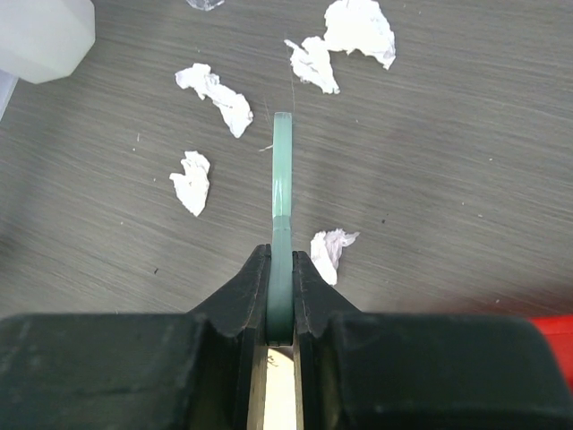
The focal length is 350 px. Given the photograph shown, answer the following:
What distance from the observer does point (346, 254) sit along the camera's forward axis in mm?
400

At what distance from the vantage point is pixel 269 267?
0.390 ft

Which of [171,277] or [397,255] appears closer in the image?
[397,255]

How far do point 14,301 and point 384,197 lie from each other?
0.516 metres

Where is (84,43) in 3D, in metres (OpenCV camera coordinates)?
(-0.296, -0.250, 0.506)

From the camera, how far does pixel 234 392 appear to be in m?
0.061

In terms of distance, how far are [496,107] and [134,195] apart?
455mm

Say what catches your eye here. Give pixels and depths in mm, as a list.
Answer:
- table (466, 179): 384 mm
- teal brush (284, 171): 163 mm

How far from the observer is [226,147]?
449 millimetres

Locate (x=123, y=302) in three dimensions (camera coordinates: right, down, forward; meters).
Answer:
(-0.212, 0.113, 0.449)

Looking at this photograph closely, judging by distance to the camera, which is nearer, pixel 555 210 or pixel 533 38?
pixel 555 210

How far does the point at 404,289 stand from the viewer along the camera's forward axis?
0.382 metres

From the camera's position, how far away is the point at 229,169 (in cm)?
44.4

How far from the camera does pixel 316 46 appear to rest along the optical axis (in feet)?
1.394

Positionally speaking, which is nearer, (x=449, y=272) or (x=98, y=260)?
(x=449, y=272)

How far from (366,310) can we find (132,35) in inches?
19.48

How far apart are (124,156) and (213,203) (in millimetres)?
152

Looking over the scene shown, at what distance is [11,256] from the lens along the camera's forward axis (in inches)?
19.47
